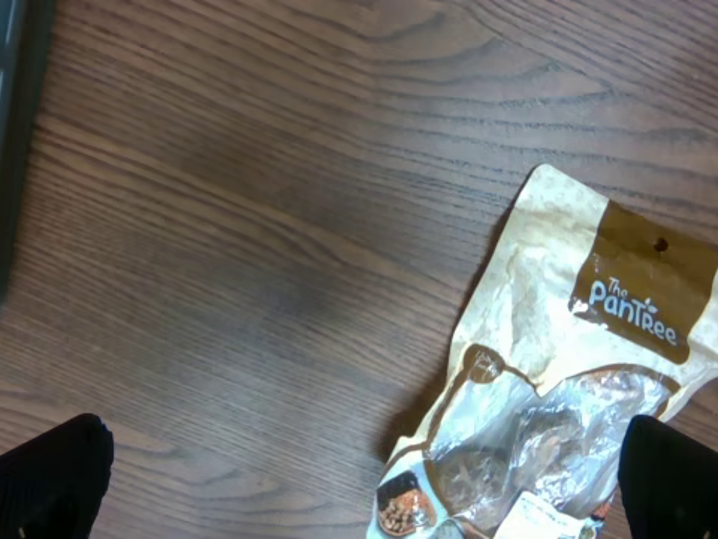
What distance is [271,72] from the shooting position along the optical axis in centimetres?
24.5

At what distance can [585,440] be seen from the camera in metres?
0.265

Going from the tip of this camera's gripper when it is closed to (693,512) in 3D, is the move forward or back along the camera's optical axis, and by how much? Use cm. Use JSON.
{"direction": "back", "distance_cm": 2.6}

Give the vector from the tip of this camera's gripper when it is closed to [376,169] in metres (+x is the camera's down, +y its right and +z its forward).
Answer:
(-0.086, 0.010, 0.160)

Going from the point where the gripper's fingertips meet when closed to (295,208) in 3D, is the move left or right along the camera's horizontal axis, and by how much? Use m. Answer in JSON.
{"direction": "left", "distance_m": 0.033}

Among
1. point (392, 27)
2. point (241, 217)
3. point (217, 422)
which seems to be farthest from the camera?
point (217, 422)

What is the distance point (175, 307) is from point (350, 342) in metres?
0.102

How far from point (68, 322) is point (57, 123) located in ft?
0.367

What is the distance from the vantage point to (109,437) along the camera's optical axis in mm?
94

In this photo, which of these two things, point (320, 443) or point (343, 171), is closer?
point (343, 171)

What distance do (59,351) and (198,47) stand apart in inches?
7.57

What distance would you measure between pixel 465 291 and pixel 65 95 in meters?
0.236

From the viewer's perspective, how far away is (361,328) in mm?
277

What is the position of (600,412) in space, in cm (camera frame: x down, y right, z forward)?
(7.7, 13.1, 26.1)

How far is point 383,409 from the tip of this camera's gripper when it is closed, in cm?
20.1

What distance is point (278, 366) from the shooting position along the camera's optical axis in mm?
284

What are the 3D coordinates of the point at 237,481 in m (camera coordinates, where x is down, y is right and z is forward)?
(0.134, -0.077, 0.305)

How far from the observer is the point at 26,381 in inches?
11.48

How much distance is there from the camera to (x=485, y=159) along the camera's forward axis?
0.252m

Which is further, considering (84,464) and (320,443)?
(320,443)

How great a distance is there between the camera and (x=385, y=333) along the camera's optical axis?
27.7cm

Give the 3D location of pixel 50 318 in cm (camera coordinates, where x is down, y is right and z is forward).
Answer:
(2.8, -18.0, 28.1)

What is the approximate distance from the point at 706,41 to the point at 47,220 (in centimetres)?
35.4

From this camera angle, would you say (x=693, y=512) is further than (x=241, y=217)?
No

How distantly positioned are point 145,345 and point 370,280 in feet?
0.450

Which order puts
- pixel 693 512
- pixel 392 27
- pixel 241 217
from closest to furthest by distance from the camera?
1. pixel 693 512
2. pixel 392 27
3. pixel 241 217

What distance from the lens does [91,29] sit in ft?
0.793
